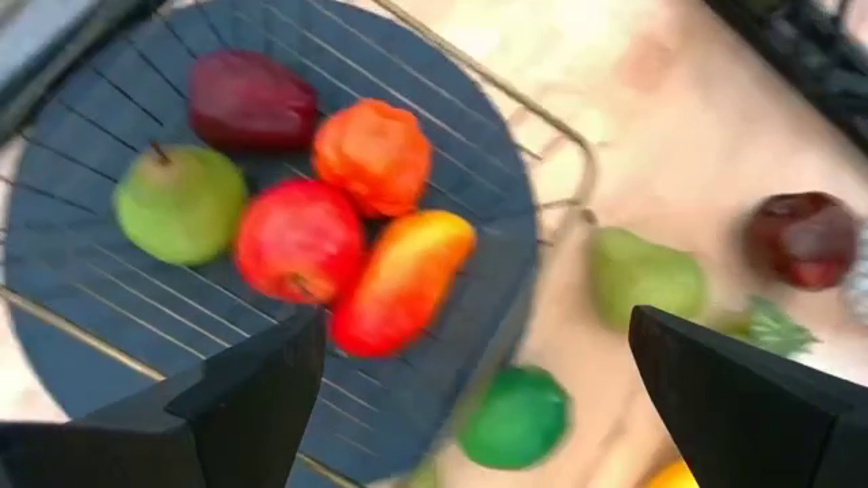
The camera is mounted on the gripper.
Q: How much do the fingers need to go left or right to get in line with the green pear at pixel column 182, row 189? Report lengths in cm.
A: left: 15.6 cm
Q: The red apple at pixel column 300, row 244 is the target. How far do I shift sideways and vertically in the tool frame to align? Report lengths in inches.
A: left: 3.6 in / down: 1.2 in
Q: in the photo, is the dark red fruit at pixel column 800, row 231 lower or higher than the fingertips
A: higher
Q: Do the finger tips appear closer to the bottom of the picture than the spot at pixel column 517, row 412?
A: no
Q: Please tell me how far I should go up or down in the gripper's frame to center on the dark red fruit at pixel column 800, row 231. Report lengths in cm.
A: down: 5.2 cm
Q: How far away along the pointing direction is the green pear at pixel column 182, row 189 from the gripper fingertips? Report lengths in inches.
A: 5.8 in
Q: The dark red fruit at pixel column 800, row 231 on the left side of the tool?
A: no
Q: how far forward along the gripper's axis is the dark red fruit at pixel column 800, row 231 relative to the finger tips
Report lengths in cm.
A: 24.0 cm
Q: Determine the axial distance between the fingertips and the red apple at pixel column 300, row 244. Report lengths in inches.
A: 5.8 in
